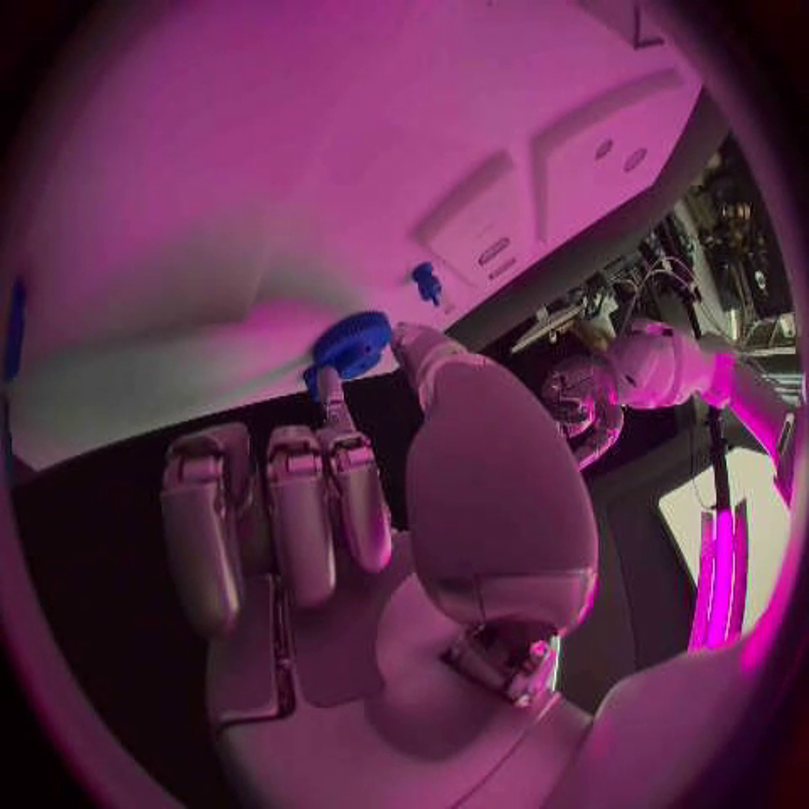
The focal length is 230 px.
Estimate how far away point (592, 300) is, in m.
1.045
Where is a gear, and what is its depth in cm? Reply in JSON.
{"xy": [351, 346], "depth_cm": 15.1}
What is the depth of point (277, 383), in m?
0.167
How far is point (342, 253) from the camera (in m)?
0.090
